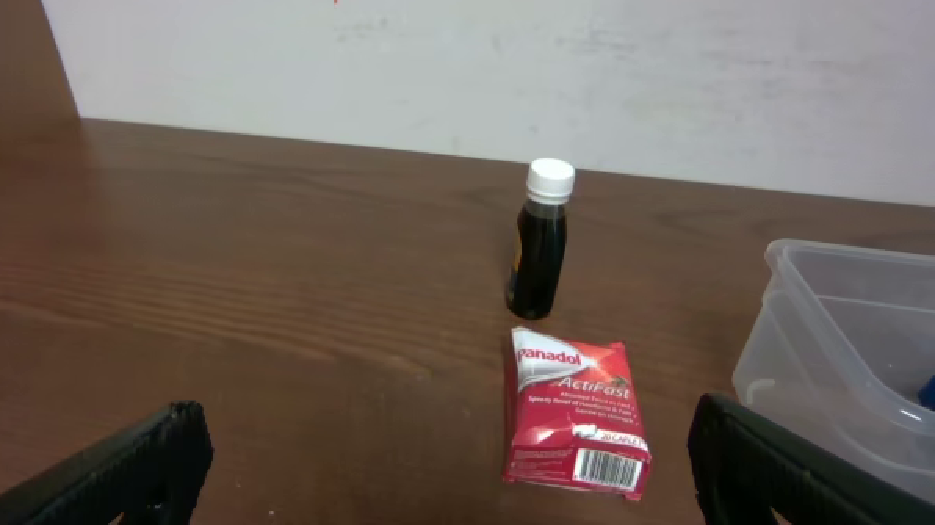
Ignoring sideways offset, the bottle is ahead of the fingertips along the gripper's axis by 0.232 metres.
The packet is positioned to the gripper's right.
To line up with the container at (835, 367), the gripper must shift right.
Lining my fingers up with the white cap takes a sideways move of 0.071 metres right.
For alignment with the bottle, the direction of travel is right.
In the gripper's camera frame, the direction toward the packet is down.
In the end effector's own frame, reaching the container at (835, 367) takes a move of 0.175 metres right, 0.073 metres down and 0.104 metres forward.
